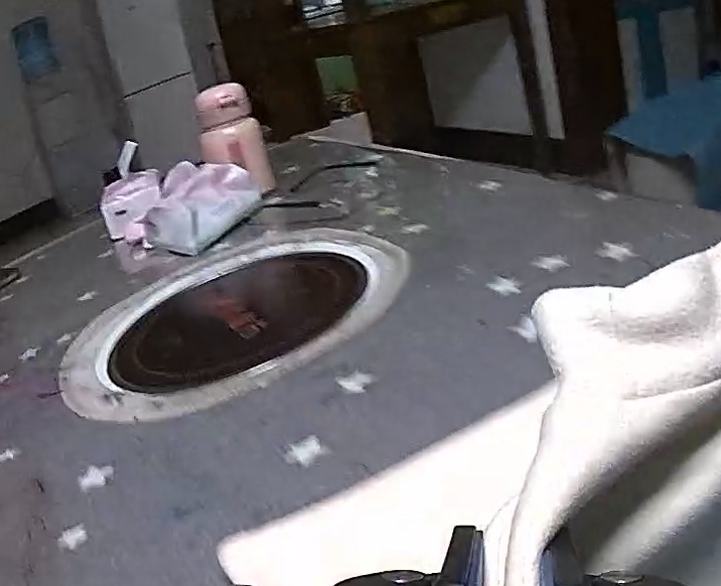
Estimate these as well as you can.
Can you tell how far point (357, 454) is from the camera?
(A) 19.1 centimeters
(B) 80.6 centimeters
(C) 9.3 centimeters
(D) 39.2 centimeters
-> D
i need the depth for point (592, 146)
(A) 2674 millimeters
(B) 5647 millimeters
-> A
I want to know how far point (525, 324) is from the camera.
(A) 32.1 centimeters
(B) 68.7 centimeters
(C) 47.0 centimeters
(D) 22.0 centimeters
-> C
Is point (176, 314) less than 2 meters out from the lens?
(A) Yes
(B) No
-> A
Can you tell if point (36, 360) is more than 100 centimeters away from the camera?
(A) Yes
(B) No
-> B
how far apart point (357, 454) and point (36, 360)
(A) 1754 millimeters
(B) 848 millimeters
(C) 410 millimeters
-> C
